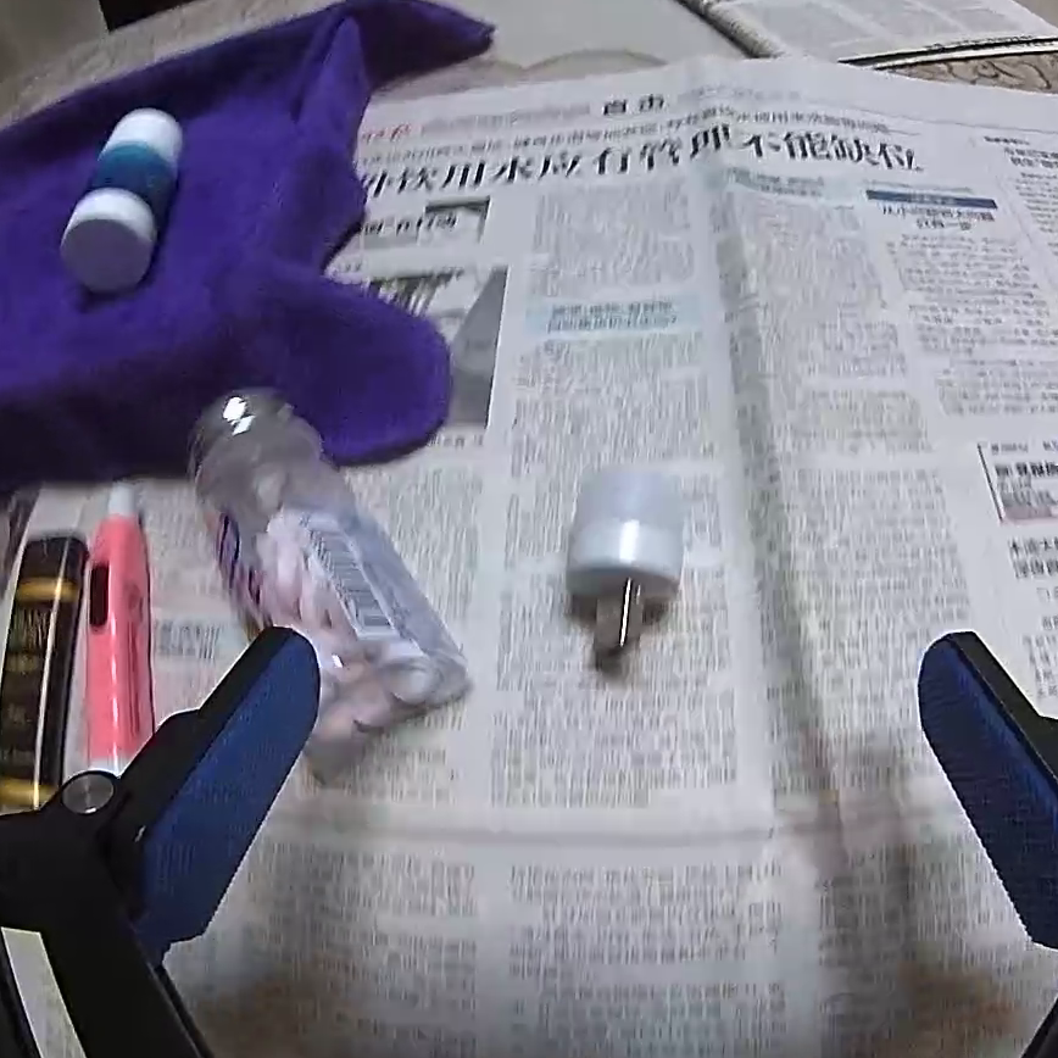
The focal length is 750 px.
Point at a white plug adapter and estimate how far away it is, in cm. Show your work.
Pixel: (623, 540)
Endpoints: (617, 668), (629, 469)
Apparent size = √((629 − 617)² + (668 − 469)²) = 199 px
Physical size ≈ 4.1 cm
Distance = focal length × physical size / apparent size = 750 × 4.1 / 199 = 15.5 cm
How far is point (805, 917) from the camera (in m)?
0.115
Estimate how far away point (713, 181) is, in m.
0.233
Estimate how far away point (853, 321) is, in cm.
19.7
